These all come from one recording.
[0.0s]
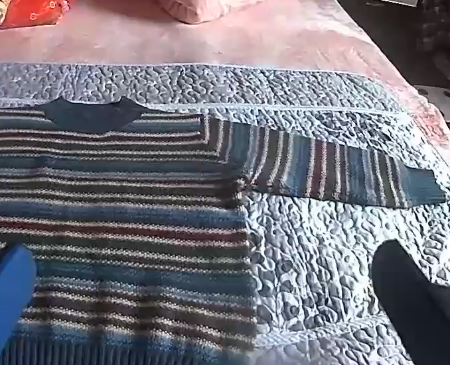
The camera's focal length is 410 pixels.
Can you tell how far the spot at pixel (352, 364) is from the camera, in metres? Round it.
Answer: About 0.46 m.
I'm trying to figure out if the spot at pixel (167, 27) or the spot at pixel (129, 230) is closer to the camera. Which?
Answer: The spot at pixel (129, 230).
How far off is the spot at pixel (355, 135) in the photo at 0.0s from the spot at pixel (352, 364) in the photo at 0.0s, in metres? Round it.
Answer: About 0.47 m.
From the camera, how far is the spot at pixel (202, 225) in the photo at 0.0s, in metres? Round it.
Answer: About 0.58 m.
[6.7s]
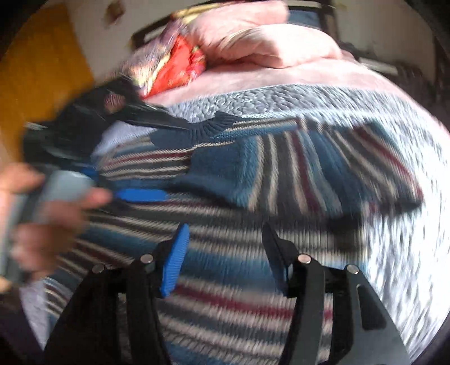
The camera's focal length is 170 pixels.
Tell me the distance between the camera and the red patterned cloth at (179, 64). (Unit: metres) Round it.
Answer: About 0.61 m.
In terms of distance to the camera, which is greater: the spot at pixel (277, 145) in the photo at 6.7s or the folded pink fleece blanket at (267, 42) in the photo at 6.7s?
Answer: The folded pink fleece blanket at (267, 42) in the photo at 6.7s.
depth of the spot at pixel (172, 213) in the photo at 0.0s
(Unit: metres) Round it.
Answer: About 0.59 m.
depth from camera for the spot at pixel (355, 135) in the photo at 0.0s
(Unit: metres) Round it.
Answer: About 0.79 m.
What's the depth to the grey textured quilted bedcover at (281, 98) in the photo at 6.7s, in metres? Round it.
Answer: About 0.32 m.
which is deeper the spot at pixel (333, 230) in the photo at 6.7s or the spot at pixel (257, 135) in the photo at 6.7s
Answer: The spot at pixel (257, 135) in the photo at 6.7s.
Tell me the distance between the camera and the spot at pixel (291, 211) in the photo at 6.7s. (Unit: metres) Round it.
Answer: About 0.16 m.
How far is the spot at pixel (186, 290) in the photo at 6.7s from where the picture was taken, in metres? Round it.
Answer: About 0.13 m.
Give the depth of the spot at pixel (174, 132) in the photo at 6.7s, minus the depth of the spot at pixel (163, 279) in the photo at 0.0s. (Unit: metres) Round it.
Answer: -0.20 m.
